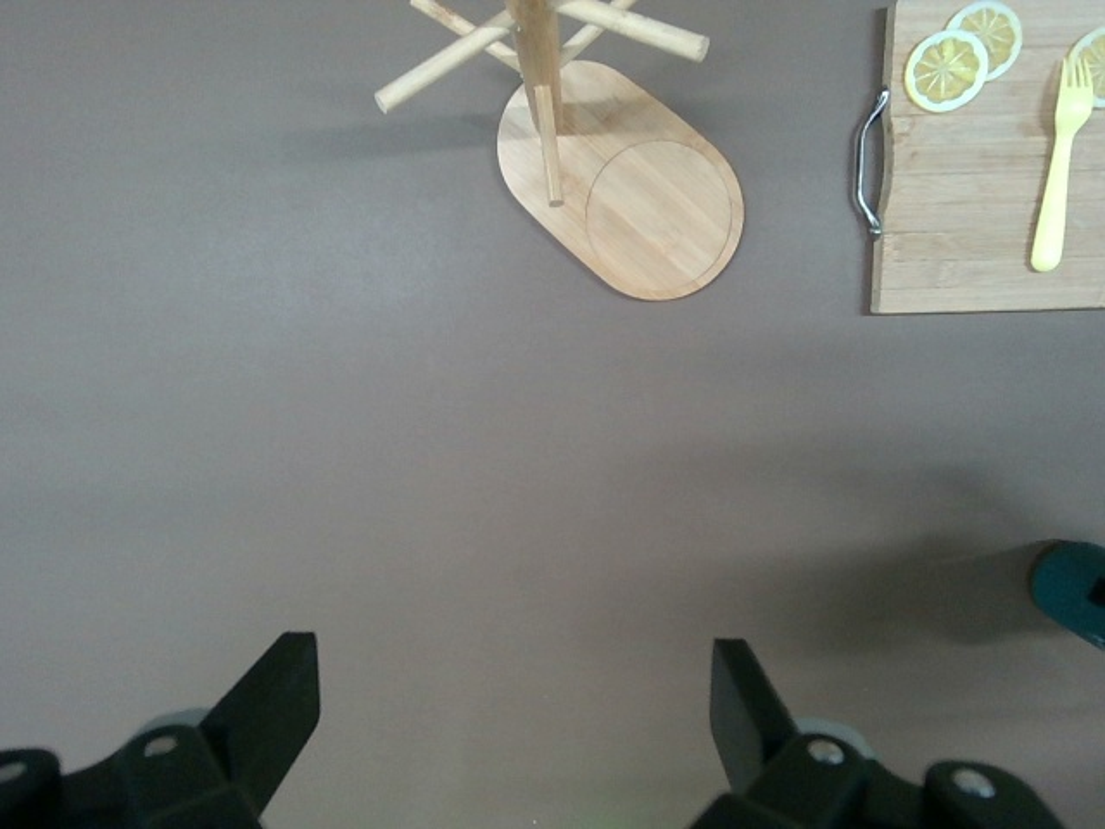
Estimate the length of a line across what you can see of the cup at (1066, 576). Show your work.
Actual size: about 7.8 cm
Opposite edges: (1066, 541), (1066, 629)
Size in the image = 629 - 541 = 88 px
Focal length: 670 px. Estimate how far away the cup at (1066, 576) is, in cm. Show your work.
Distance = focal length * actual size / size in the image = 670 * 7.8 / 88 = 59.4 cm
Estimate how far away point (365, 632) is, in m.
0.627
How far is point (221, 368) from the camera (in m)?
0.583
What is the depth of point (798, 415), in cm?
58.3
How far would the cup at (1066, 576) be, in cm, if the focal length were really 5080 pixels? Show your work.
Distance = focal length * actual size / size in the image = 5080 * 7.8 / 88 = 450.3 cm
